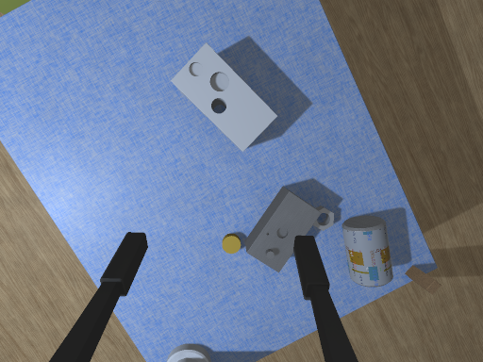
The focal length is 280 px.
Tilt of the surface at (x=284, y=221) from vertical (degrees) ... 90
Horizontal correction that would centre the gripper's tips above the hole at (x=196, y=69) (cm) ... 16
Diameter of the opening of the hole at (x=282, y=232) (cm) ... 2
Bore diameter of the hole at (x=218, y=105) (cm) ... 2
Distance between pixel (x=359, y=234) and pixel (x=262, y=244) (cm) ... 17
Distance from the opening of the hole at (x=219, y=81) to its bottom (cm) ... 1
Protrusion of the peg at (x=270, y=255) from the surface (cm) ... 1
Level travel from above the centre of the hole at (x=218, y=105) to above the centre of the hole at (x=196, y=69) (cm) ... 6
